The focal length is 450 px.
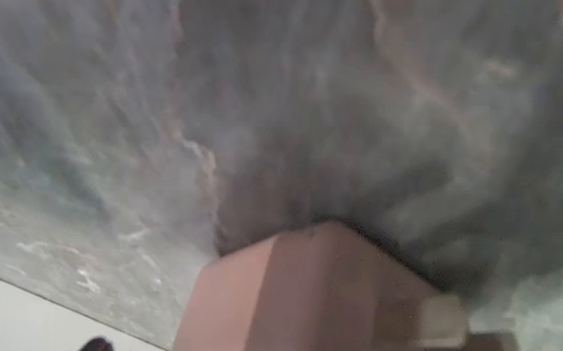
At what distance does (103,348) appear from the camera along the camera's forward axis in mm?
95

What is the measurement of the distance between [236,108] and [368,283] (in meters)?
0.04

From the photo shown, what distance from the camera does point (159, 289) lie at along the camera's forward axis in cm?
14.7

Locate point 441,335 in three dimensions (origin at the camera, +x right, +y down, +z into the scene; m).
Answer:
(0.025, 0.023, 0.074)

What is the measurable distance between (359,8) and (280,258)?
0.156ft

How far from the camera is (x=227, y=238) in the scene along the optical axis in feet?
0.34

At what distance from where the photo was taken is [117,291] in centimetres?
16.0

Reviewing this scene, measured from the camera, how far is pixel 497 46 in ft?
0.16

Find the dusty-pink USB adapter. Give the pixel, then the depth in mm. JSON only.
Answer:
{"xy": [295, 328], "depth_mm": 72}

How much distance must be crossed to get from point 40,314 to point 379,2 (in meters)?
0.20

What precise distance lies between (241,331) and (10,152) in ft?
0.21

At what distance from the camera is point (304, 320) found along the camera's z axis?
2.84 inches

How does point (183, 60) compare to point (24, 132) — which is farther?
point (24, 132)

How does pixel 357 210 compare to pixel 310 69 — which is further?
pixel 357 210

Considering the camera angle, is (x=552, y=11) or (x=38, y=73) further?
(x=38, y=73)

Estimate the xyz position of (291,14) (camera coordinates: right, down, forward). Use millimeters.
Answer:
(1, -18, 52)

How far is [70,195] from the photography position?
0.359ft

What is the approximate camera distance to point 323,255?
0.08 m
